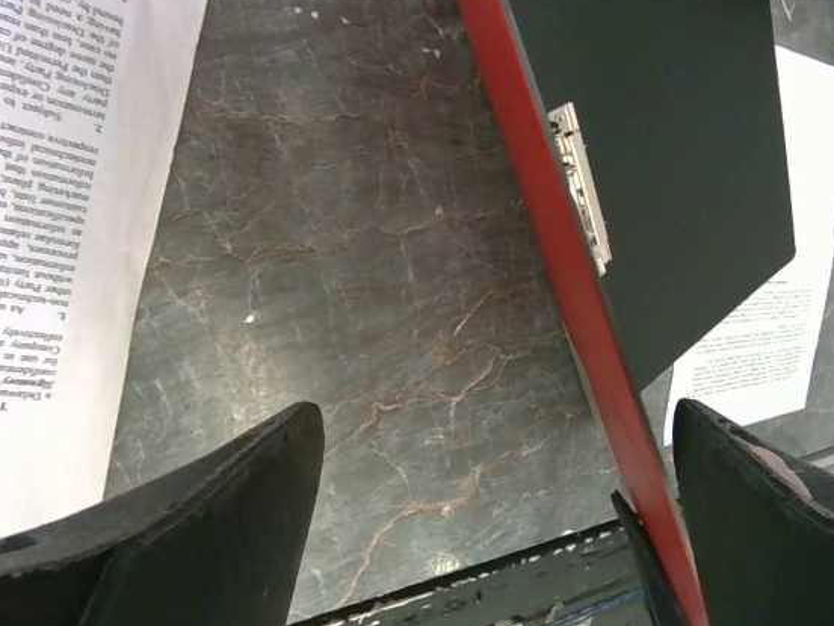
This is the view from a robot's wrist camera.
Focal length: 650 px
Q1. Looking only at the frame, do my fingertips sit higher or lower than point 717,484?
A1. higher

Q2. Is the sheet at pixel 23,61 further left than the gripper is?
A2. yes

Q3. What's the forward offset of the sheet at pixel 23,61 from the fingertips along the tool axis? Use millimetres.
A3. 129

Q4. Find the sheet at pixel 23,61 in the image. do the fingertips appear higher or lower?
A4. lower

